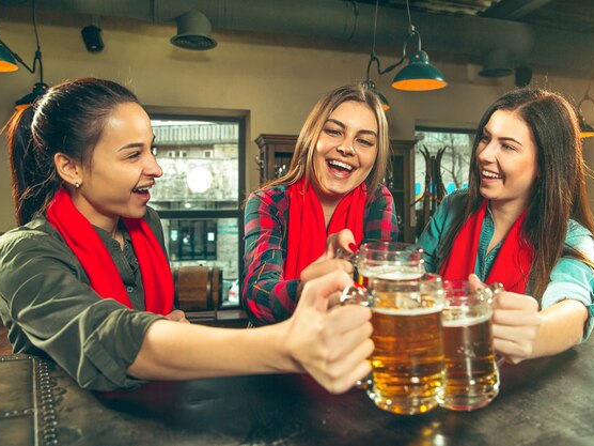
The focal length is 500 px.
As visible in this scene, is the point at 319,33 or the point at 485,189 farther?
the point at 319,33

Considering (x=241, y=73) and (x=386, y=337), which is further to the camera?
(x=241, y=73)

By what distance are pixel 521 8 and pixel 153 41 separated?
368 cm

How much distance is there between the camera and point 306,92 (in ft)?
17.4

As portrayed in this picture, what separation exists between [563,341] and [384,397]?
0.60 metres

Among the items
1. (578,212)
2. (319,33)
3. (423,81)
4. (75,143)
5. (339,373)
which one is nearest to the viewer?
(339,373)

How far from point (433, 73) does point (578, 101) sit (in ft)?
13.4

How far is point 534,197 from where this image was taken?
1.73 metres

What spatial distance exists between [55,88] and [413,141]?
4205 mm

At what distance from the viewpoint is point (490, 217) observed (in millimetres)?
1813

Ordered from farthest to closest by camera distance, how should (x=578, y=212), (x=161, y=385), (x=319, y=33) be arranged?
(x=319, y=33)
(x=578, y=212)
(x=161, y=385)

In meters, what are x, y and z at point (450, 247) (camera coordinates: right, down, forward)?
(0.58, 0.09, 1.87)

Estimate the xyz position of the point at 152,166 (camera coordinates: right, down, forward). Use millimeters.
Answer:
(-417, -163, 1452)

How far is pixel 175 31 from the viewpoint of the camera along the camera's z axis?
16.1 feet

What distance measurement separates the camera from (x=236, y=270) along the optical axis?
5805 mm

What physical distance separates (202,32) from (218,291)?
6.70ft

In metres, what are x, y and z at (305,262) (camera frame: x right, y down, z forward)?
(0.03, 0.15, 1.94)

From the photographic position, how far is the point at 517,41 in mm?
4860

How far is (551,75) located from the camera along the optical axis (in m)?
6.25

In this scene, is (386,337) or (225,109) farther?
(225,109)

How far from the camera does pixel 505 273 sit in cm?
166

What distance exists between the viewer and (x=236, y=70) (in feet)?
16.8

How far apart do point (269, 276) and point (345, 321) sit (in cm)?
91
